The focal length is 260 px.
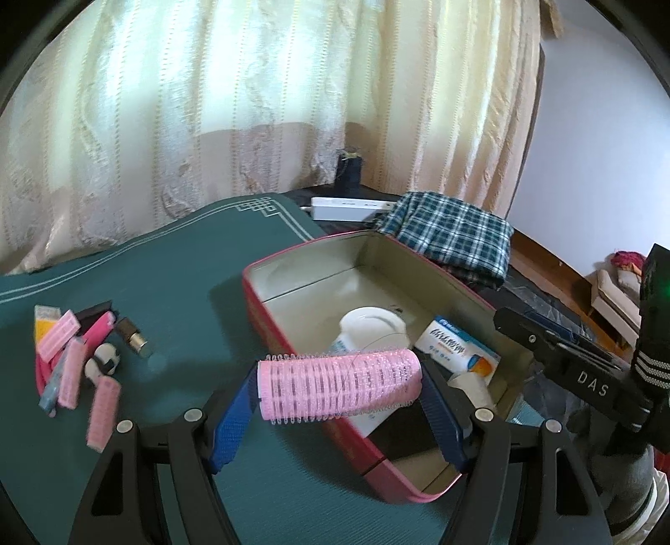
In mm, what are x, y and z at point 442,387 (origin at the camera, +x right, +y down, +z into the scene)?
(41, 37, 91)

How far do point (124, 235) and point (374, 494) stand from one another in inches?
20.66

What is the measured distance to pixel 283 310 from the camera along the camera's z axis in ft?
0.902

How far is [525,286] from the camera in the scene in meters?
0.363

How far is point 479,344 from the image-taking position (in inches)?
9.13

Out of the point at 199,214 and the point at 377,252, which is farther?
the point at 199,214

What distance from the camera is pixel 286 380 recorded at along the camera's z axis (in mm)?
94

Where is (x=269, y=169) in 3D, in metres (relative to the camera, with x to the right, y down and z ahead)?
(-0.146, -0.263, 0.485)

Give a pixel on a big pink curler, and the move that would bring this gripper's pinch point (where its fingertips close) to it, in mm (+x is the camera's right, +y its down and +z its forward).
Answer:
(339, 384), offset (1, 1, -32)

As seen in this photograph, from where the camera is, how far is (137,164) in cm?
26.8

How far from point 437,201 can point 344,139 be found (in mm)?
311

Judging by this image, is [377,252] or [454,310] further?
[377,252]

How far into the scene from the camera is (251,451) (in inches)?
6.47

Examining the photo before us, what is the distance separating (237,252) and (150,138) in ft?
0.779

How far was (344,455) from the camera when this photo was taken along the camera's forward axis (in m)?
0.169

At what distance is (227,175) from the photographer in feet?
1.417

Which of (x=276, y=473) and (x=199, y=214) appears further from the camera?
(x=199, y=214)

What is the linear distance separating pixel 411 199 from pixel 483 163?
76.9 cm
